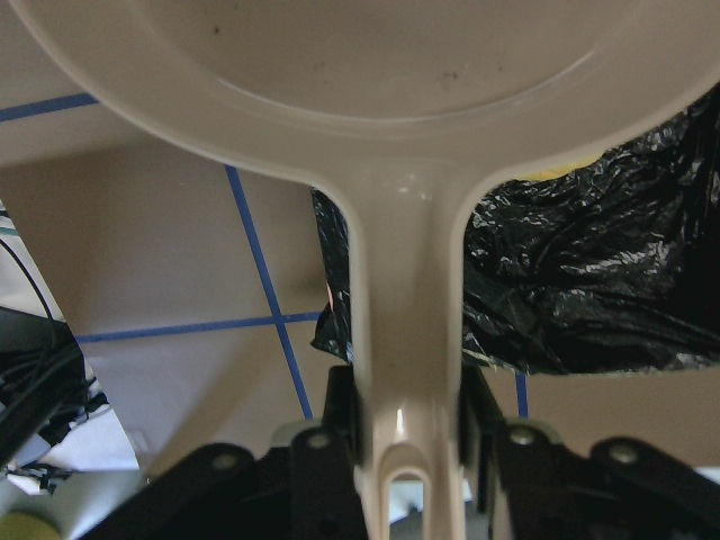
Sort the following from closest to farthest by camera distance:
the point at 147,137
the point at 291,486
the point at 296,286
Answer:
the point at 291,486 < the point at 147,137 < the point at 296,286

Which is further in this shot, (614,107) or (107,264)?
(107,264)

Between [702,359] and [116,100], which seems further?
[702,359]

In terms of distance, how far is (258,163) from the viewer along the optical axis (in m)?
0.15

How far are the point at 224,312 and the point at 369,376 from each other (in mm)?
439

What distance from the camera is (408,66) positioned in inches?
7.41

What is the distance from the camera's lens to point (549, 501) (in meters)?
0.08

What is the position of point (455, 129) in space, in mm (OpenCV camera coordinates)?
(30, -48, 182)

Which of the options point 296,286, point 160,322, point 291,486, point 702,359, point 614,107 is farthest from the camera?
point 160,322

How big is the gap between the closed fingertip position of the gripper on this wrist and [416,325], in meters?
0.03

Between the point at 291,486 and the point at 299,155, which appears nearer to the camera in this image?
the point at 291,486

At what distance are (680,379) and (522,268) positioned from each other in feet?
0.98

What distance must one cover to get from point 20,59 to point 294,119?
0.38 metres

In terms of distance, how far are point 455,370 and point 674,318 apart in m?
0.31

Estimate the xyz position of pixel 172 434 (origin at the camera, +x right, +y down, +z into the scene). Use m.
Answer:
(-0.252, 0.213, 0.674)

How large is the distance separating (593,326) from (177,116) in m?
0.34

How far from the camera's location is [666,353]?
0.38m

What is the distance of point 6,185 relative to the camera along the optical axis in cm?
49.2

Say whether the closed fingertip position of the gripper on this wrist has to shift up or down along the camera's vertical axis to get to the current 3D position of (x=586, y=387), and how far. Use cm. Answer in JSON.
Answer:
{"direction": "down", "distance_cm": 9.3}

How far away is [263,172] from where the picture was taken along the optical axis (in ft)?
0.48

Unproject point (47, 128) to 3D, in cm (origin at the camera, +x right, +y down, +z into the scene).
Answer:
(-28.1, -12.2, 45.9)

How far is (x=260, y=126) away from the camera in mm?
174

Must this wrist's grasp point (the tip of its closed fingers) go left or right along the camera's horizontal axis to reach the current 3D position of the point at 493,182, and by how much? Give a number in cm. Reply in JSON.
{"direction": "right", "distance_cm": 2.3}

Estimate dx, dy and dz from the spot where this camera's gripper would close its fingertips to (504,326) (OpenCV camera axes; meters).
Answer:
(0.093, 0.006, 0.246)

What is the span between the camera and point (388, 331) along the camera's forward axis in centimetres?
14.9

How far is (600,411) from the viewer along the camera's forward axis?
1.958ft

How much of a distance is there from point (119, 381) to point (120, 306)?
0.391 ft
